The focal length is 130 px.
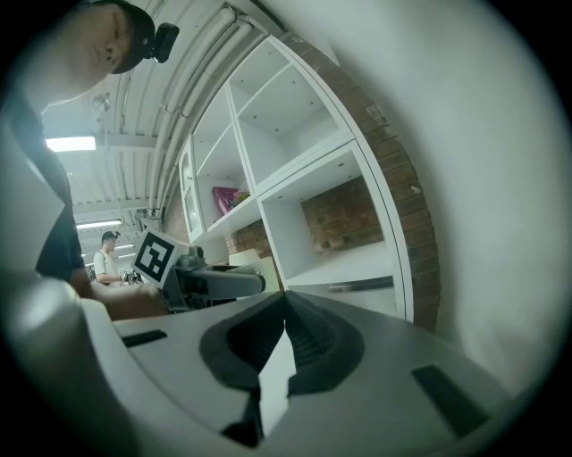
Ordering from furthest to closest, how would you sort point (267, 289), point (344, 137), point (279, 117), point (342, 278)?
point (279, 117), point (342, 278), point (344, 137), point (267, 289)

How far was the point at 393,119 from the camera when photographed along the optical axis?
1.164 feet

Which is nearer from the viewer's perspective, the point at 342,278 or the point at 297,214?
the point at 342,278

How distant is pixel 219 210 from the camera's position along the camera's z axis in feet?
2.269

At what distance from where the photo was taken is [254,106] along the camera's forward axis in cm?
36.6

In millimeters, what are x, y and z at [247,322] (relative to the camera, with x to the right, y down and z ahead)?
(-21, 51, 61)

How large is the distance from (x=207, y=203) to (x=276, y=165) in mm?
430

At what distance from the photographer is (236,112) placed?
15.37 inches

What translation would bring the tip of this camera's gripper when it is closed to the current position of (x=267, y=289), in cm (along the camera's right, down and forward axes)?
(-1.8, 3.3, 6.6)

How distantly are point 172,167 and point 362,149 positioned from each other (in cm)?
224.9

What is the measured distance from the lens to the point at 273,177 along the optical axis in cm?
33.0

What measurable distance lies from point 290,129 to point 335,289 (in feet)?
2.502

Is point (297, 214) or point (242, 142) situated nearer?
point (242, 142)

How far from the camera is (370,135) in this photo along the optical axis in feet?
1.396

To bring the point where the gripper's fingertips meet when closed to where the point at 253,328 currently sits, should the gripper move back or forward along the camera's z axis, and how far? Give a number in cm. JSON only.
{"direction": "back", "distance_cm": 4.1}

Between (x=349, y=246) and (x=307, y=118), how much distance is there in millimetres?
579

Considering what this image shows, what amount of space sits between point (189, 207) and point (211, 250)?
32.3 centimetres

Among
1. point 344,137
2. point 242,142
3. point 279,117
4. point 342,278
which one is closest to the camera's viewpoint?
point 344,137

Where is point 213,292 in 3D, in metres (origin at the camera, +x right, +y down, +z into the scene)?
(-0.092, 0.083, 0.148)

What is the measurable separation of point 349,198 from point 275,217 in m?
0.325

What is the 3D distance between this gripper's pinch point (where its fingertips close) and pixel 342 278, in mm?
203

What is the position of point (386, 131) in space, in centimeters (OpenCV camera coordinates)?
(39.0, -36.9, 38.8)

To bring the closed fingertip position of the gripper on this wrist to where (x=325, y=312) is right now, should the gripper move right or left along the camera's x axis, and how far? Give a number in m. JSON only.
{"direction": "right", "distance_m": 0.030}

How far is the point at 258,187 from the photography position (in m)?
0.363

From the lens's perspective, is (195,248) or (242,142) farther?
(242,142)

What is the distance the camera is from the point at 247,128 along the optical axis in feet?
1.349

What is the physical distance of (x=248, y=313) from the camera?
67mm
